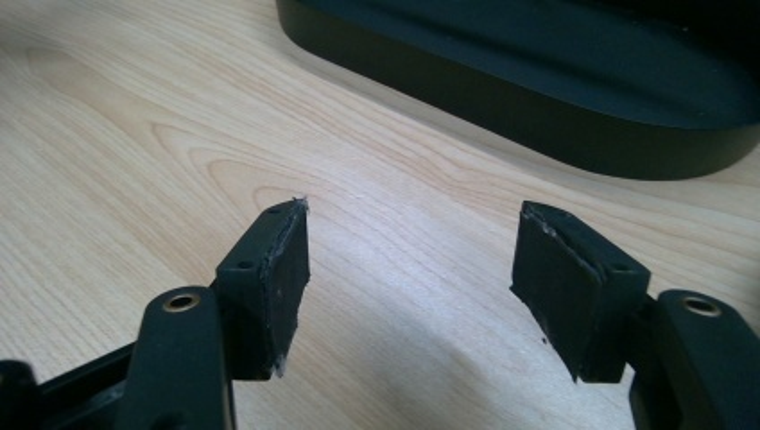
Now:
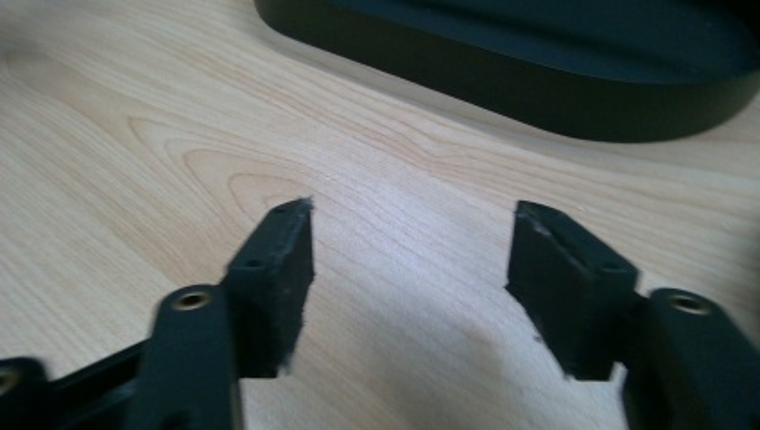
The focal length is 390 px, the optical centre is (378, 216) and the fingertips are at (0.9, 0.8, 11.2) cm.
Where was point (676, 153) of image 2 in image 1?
[687, 192]
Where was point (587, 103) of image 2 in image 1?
[606, 140]
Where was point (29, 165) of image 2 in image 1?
[50, 165]
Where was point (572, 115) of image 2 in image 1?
[591, 150]
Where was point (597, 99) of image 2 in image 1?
[616, 137]
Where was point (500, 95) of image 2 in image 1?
[522, 127]
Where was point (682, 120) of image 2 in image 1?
[691, 161]
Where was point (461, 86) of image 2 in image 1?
[484, 115]
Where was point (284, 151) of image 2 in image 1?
[309, 167]
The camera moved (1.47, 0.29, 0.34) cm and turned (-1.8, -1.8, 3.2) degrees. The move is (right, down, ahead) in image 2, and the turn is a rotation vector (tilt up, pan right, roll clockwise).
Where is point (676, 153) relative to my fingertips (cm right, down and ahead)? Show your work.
Same point in image 1: (687, 192)
Lens distortion: small
Without the rotation = (687, 192) rotated by (1.8, 1.8, -3.2) degrees = (706, 161)
Shift in x = 706 - 676 = 30 px
Pixels from centre = 706 - 378 = 328 px
Depth = (focal length · move right - pixels from centre · move ahead) / shift = (390 · 1.47 - 328 · 0.34) / 30 = (573.3 - 111.52) / 30 = 461.78 / 30 = 15.4 cm
Right of the camera = (x - centre x) · depth / focal length = (676 - 378) · 15.4 / 390 = 11.8 cm
Down from the camera = (y - centre y) · depth / focal length = (153 - 216) · 15.4 / 390 = -2.5 cm
Offset = (right, down, depth) - fingertips = (11.8, -2.5, 15.4) - (0.9, 0.8, 11.2) = (10.9, -3.3, 4.2) cm
Between the fingers? no
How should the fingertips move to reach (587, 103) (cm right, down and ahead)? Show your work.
Same point in image 1: (606, 140)
Lens distortion: small
Without the rotation = (606, 140) rotated by (1.8, 1.8, -3.2) degrees = (619, 112)
Shift in x = 619 - 587 = 32 px
Pixels from centre = 619 - 378 = 241 px
Depth = (focal length · move right - pixels from centre · move ahead) / shift = (390 · 1.47 - 241 · 0.34) / 32 = (573.3 - 81.94) / 32 = 491.36 / 32 = 15.4 cm
Right of the camera = (x - centre x) · depth / focal length = (587 - 378) · 15.4 / 390 = 8.3 cm
Down from the camera = (y - centre y) · depth / focal length = (103 - 216) · 15.4 / 390 = -4.5 cm
Offset = (right, down, depth) - fingertips = (8.3, -4.5, 15.4) - (0.9, 0.8, 11.2) = (7.4, -5.3, 4.2) cm
Between the fingers? no
